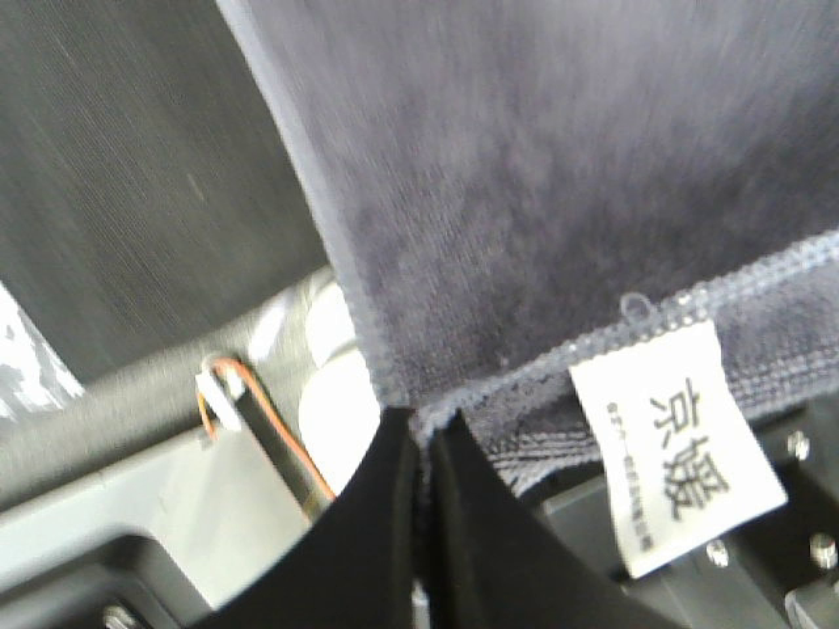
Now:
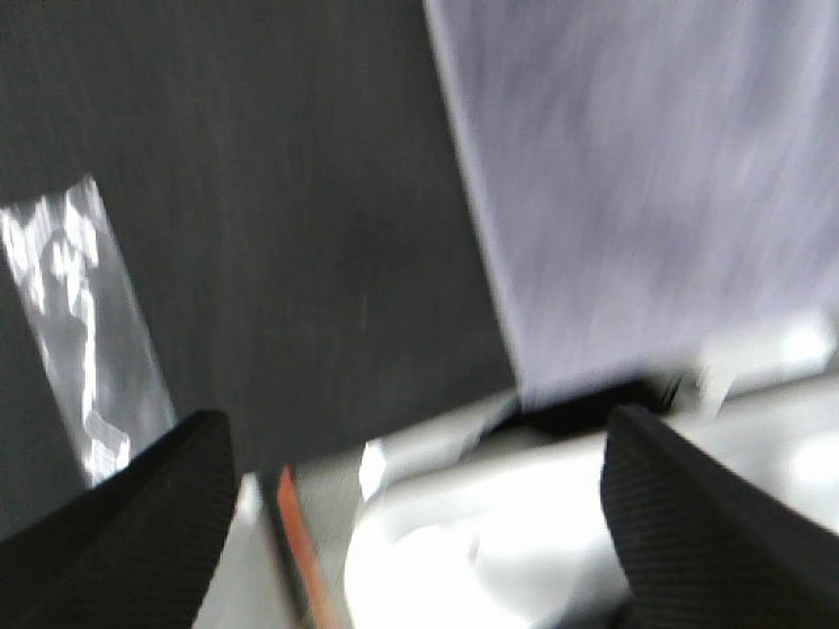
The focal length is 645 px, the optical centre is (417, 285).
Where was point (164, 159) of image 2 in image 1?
out of view
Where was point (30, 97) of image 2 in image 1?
out of view
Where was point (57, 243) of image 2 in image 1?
out of view
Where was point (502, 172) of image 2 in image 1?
out of view
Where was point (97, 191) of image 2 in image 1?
out of view
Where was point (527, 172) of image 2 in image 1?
out of view
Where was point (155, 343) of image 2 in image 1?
out of view
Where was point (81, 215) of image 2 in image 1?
out of view
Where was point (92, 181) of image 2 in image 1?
out of view
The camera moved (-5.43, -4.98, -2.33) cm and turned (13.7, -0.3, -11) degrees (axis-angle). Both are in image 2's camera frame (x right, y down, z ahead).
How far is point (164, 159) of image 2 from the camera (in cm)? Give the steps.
Match in image 1: out of view, so can't triangulate
Depth by eye ≈ 25.7 cm
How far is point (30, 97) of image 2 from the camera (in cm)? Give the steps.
Match in image 1: out of view, so can't triangulate
Depth by eye ≈ 25.2 cm
